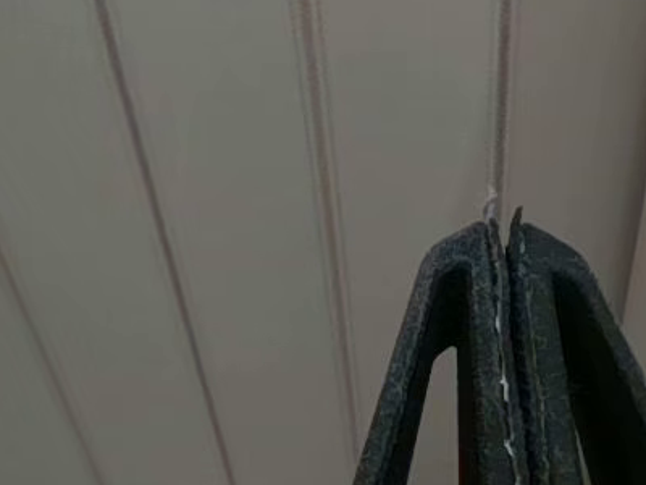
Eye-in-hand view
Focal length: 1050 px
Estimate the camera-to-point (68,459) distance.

105.4 cm

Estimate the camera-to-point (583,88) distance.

69.6 cm

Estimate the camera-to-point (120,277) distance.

85.2 cm

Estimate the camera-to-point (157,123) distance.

73.5 cm

